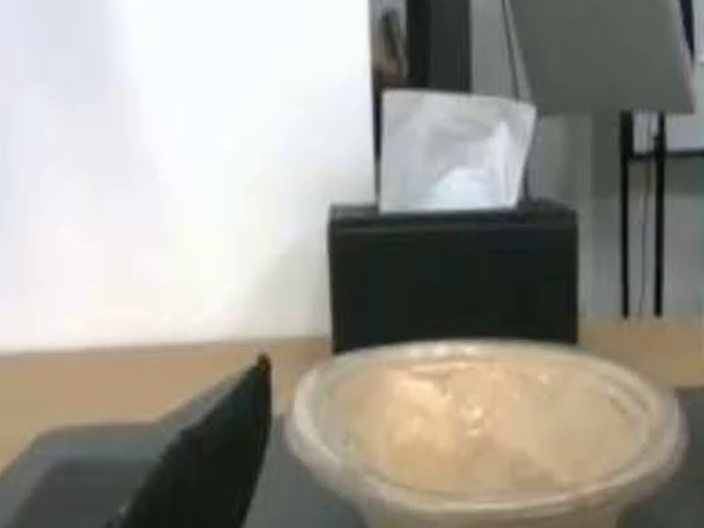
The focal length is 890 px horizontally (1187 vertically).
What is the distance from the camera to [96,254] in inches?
33.69

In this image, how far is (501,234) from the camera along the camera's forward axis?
0.685 meters

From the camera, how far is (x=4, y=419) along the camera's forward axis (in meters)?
0.664

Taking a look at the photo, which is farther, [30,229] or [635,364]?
[30,229]

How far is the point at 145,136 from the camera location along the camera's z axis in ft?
2.776

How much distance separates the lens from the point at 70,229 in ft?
2.806

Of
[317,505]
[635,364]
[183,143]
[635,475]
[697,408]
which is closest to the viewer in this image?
[635,475]

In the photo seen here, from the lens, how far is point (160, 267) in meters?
0.855

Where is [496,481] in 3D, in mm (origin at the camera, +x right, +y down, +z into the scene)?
(67, 75, 404)

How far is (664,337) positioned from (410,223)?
0.256m

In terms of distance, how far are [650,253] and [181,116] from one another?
7.270ft

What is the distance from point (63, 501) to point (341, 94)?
0.748 metres

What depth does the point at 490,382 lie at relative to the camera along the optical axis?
437 millimetres

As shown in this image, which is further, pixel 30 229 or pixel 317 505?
pixel 30 229

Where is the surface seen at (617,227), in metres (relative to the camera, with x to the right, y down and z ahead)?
(0.870, -0.097, 2.861)

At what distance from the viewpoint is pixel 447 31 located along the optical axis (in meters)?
0.977

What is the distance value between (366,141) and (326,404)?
471mm

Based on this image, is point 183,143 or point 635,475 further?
point 183,143

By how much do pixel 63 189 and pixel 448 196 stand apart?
1.132 feet

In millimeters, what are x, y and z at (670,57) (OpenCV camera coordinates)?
(639, -317, 1755)

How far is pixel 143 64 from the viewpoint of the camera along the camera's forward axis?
842mm

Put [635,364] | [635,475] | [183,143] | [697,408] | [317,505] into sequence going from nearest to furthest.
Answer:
1. [635,475]
2. [317,505]
3. [697,408]
4. [635,364]
5. [183,143]

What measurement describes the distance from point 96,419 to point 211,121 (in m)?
0.266
